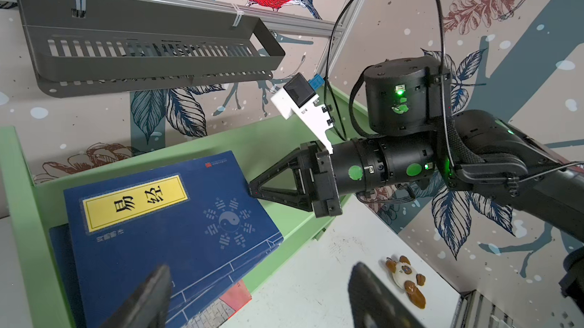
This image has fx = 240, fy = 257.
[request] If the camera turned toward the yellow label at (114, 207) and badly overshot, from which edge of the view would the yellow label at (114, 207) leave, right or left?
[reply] right
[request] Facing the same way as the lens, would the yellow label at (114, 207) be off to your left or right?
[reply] left
